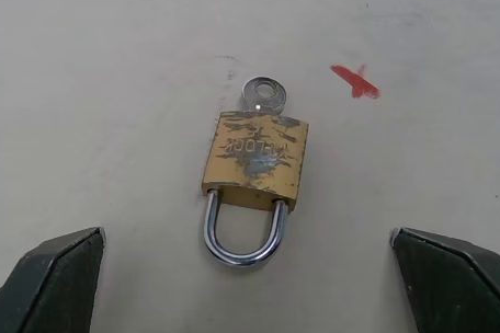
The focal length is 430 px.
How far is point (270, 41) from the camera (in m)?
0.131
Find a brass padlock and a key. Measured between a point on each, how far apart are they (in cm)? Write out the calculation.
Brass padlock: at (256, 161), depth ~ 10.3 cm
Key: at (264, 93), depth ~ 12.2 cm
Offset across the image ~ 2.2 cm
Depth offset = 12.2 - 10.3 = 1.9 cm
Straight-line distance = sqrt(offset across the image**2 + depth offset**2) = sqrt(2.2**2 + 1.9**2) = 2.9 cm
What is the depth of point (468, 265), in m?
0.075
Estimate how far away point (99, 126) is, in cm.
12.0
